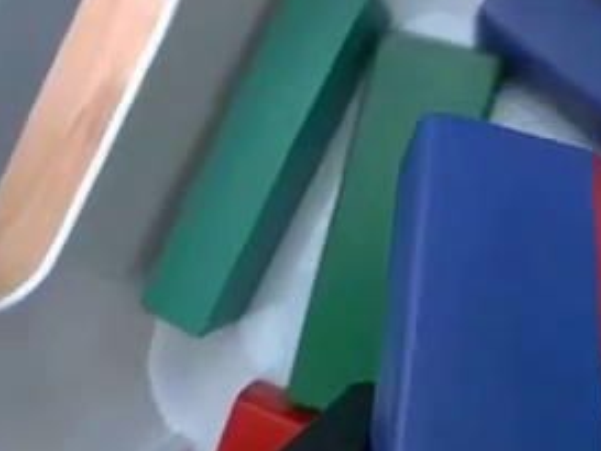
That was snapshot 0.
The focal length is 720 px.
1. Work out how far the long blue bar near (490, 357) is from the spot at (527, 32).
66 mm
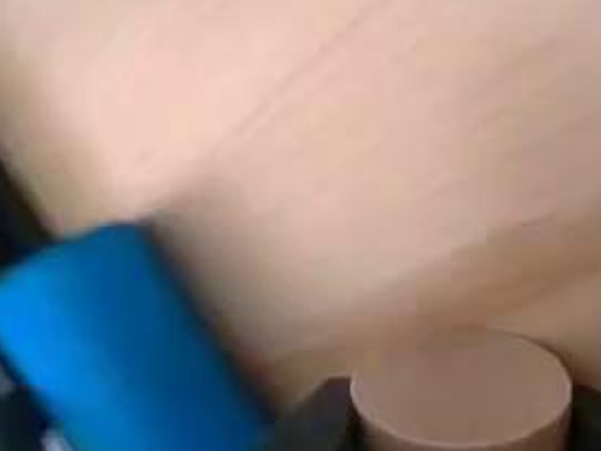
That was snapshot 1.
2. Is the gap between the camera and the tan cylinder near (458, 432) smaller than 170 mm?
Yep
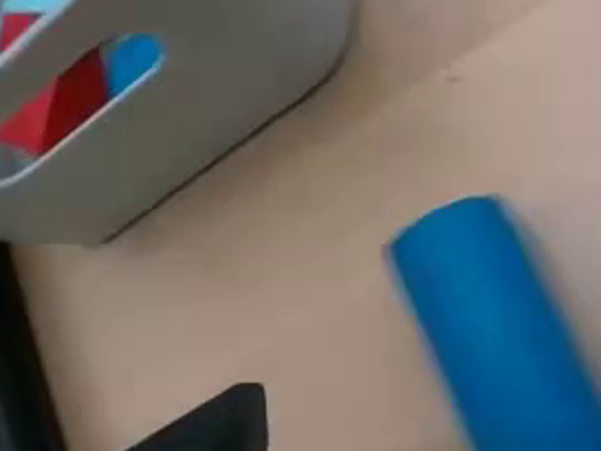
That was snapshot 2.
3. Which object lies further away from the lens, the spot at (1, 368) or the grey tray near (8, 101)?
The spot at (1, 368)
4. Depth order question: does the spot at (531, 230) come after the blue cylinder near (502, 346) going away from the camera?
Yep
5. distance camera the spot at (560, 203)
169 mm
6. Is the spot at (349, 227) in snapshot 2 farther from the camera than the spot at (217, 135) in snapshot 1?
Yep
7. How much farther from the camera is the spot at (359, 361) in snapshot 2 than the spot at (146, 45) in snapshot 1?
66 mm
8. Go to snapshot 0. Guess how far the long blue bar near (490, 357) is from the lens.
76 mm
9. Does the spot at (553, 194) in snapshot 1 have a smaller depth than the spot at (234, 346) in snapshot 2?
Yep
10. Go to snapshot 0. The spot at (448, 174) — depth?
87 mm
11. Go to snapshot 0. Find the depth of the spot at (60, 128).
175 mm
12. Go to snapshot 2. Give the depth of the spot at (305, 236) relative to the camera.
202 mm
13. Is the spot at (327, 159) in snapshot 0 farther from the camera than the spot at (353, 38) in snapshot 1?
Yep
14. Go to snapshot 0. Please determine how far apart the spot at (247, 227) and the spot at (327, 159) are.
27 mm
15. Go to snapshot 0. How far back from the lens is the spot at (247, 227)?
133 mm
